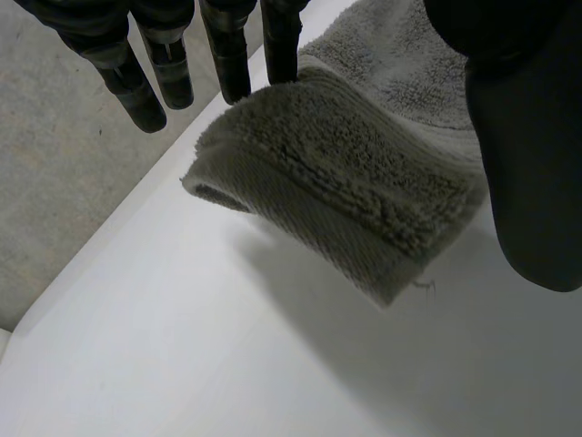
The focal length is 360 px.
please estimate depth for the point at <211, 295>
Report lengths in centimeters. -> 25.4 cm
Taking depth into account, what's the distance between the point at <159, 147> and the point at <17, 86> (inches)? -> 8.5 in
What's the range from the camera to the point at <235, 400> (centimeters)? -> 18.6 cm
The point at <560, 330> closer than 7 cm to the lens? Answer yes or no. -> no
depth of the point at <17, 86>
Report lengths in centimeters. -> 52.9 cm
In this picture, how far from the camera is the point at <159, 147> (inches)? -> 25.3 in
